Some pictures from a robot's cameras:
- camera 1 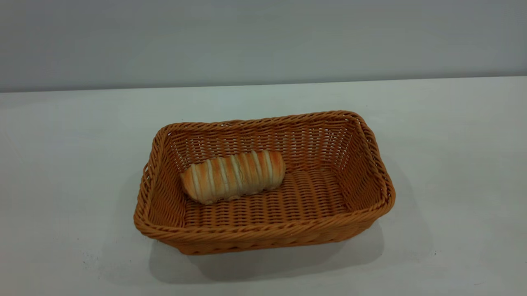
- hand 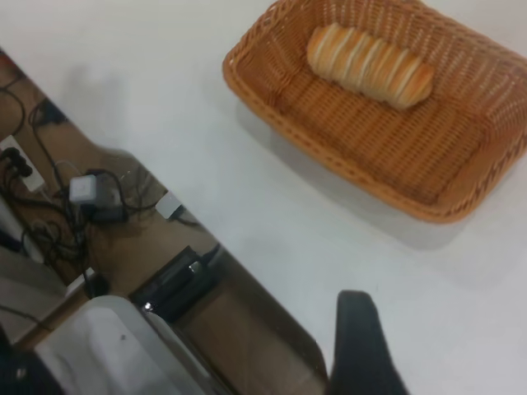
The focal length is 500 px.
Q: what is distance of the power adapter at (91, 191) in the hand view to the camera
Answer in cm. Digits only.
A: 142.4
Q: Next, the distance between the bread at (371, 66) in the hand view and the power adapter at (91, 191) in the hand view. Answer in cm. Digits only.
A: 106.9
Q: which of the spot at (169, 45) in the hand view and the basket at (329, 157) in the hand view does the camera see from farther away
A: spot at (169, 45) in the hand view
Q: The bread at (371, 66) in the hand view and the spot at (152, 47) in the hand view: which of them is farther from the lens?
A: spot at (152, 47) in the hand view
